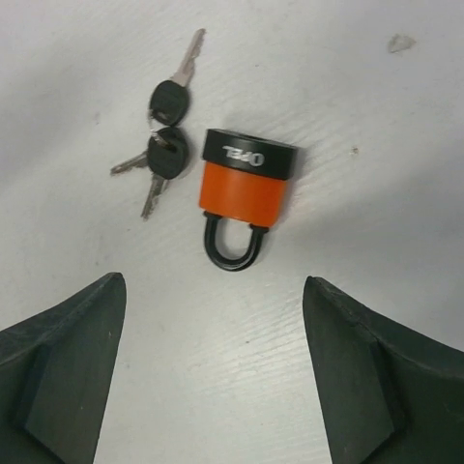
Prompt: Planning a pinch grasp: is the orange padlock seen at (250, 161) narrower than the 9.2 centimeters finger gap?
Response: yes

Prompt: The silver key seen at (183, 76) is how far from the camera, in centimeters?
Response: Approximately 23 centimeters.

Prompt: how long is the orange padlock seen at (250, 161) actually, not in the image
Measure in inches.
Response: Probably 3 inches.

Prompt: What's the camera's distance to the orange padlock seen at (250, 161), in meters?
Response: Approximately 0.20 meters.

